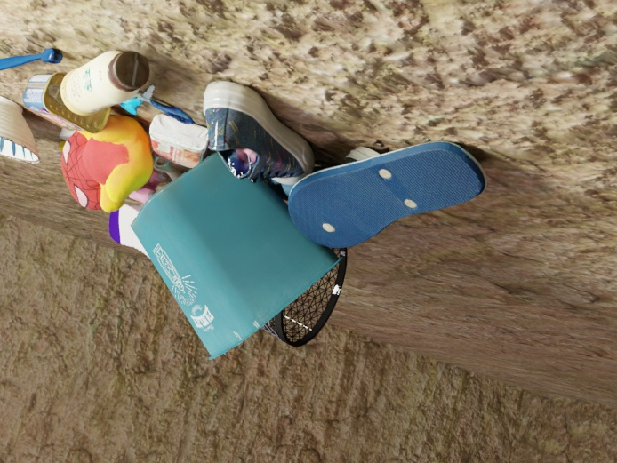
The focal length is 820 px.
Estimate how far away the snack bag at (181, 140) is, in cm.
110.2
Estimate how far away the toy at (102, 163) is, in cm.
118.4
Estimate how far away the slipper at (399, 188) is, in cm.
94.3
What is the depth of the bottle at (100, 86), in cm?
89.8
